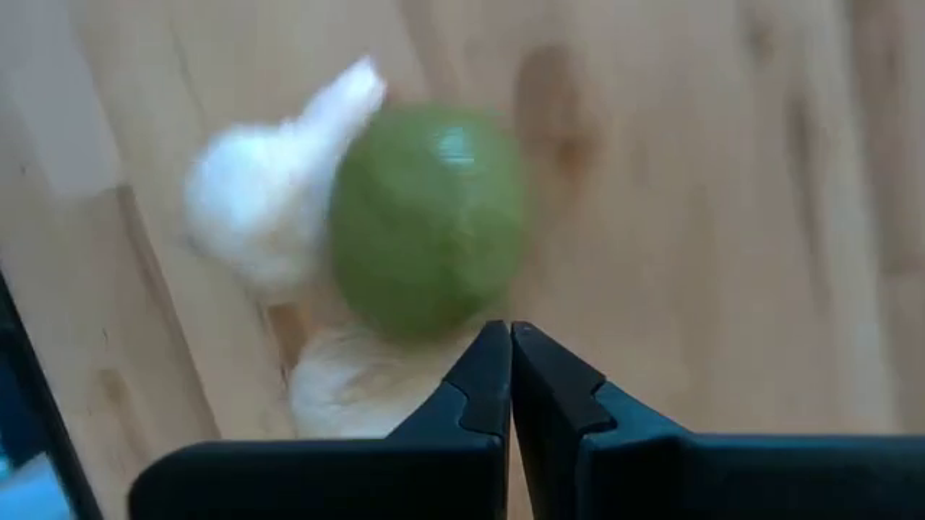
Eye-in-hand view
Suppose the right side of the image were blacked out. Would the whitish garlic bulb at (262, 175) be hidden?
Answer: no
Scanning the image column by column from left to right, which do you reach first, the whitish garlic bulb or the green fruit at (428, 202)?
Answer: the whitish garlic bulb
